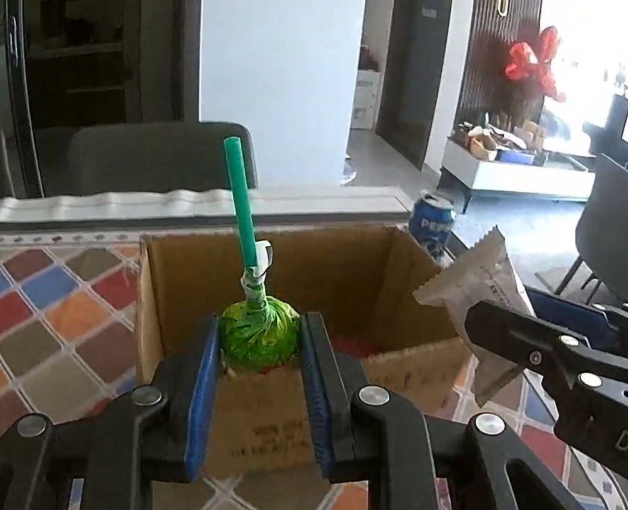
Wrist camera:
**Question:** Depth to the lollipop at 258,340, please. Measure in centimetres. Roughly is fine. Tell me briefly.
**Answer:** About 11 centimetres.

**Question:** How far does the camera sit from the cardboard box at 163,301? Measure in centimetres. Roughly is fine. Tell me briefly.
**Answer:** Close to 32 centimetres.

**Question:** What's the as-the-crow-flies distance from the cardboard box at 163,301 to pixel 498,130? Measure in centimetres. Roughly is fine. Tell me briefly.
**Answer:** Estimated: 251 centimetres.

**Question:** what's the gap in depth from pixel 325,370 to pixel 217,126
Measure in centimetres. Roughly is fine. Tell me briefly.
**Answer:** Pixel 217,126 is farther by 60 centimetres.

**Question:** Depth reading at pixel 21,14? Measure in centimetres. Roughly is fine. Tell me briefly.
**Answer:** I'd say 92 centimetres.

